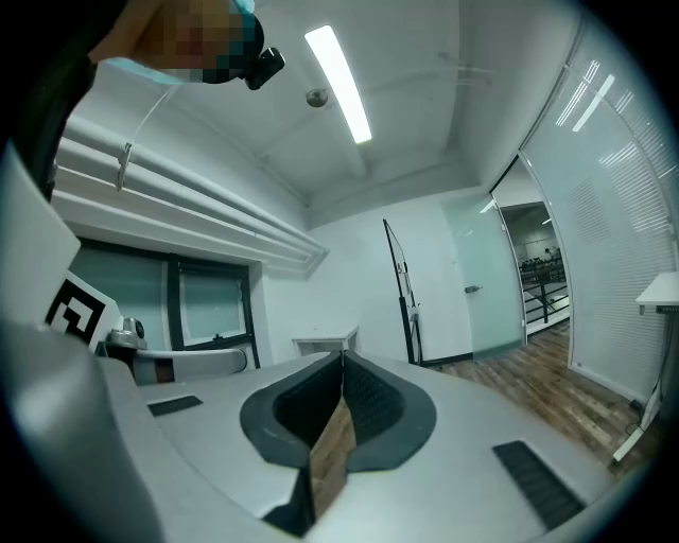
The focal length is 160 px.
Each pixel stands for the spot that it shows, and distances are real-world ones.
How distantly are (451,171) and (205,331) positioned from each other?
13.537ft

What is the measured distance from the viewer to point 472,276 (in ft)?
6.000

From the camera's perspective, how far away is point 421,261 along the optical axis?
2.138 metres

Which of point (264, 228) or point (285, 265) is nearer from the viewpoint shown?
point (264, 228)

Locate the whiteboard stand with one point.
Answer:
[406, 327]

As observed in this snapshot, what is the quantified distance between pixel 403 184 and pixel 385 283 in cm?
173.4

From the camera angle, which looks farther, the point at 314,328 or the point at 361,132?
the point at 314,328

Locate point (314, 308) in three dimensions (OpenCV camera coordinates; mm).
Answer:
(-462, 644, 2721)

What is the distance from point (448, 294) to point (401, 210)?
1.415 m

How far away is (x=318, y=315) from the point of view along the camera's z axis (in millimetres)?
2681

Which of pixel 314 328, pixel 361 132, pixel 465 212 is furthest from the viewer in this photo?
pixel 314 328

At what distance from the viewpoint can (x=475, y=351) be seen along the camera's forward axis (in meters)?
1.696

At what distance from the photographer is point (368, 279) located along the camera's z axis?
242.2cm

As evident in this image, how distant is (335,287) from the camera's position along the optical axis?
102.90 inches

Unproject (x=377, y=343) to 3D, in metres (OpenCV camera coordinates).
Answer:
(0.545, 1.093, 2.280)

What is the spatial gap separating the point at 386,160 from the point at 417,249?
179.8 cm

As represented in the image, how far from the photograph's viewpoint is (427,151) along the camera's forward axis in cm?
231.5

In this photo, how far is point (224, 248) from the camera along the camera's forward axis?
144.3 cm
